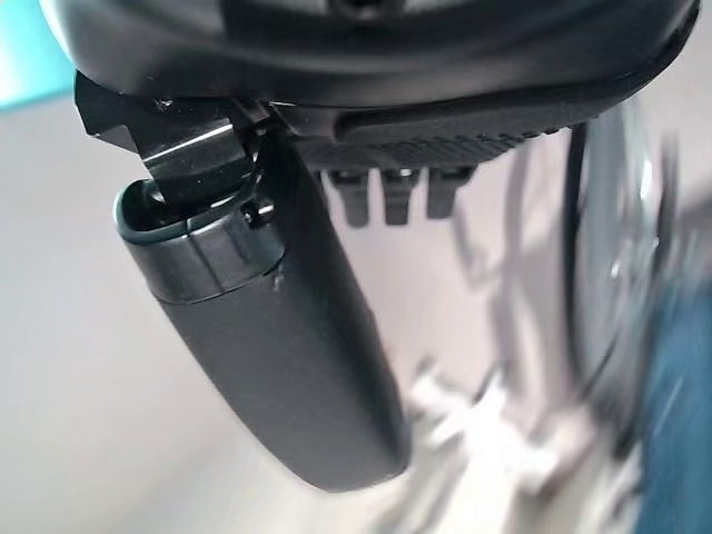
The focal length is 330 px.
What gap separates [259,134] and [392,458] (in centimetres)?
10.1

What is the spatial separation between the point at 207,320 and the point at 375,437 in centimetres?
6.2

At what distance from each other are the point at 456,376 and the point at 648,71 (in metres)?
0.863

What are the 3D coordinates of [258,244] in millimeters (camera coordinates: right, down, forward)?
(-18, -6, 61)

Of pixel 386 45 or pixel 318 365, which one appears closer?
pixel 386 45

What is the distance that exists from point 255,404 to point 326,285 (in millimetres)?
33

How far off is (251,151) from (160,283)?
1.14 inches

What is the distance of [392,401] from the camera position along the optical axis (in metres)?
0.103

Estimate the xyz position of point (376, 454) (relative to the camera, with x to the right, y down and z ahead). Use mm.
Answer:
(6, 55, 103)

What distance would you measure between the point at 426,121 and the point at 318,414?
7.1cm

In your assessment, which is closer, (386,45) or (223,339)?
(386,45)

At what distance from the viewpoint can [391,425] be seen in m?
0.104

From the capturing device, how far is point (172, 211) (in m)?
0.061

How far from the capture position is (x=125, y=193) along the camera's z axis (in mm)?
61

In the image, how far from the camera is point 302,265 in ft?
0.225

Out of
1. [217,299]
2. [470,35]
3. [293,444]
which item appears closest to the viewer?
[470,35]

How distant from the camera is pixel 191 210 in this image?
61 millimetres

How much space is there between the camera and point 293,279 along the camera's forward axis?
0.067 m

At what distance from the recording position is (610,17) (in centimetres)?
4.3

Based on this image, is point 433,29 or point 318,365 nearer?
point 433,29

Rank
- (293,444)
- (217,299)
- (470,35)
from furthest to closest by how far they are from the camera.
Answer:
1. (293,444)
2. (217,299)
3. (470,35)

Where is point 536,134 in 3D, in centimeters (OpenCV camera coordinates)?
(3.4, -2.7, 6.3)

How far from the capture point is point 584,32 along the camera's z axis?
1.66 inches
